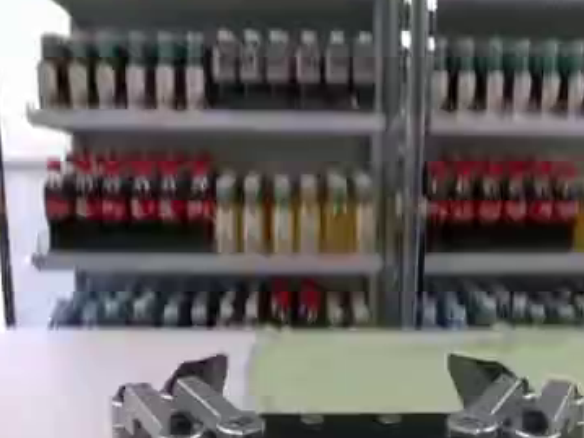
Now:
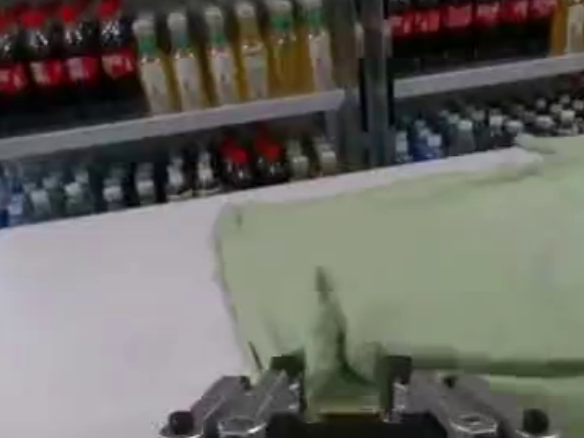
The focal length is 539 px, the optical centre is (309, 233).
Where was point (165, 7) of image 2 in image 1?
[247, 172]
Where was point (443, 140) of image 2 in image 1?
[467, 312]
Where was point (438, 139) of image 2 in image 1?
[463, 310]
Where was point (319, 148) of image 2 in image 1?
[355, 303]
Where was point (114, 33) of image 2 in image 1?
[201, 186]
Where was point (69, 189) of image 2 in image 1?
[136, 304]
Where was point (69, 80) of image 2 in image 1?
[158, 217]
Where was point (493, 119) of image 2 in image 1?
[517, 301]
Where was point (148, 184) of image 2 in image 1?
[202, 311]
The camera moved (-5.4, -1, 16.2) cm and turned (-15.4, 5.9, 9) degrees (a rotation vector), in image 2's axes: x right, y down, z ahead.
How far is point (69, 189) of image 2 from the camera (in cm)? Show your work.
Same point in image 1: (136, 304)
Lens distortion: small
Corrected for the turn = (136, 304) rotated by (15.4, -5.9, -9) degrees = (76, 190)
Parallax in x = 76 - 69 = 7 px, too small to triangulate
Estimated depth ≈ 119.4 cm
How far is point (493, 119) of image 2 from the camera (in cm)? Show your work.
Same point in image 1: (517, 301)
Lens distortion: small
Corrected for the turn = (517, 301) rotated by (15.4, -5.9, -9) degrees = (454, 127)
Parallax in x = 454 - 493 = -39 px
Pixels from centre = 454 - 309 = 145 px
Depth = (focal length × move right - pixels from centre × move ahead) / parallax = (539 × (-5.4) - 145 × 16.2) / (-39) = (-2910.6 - 2349) / (-39) = -5259.6 / (-39) = 134.9 cm
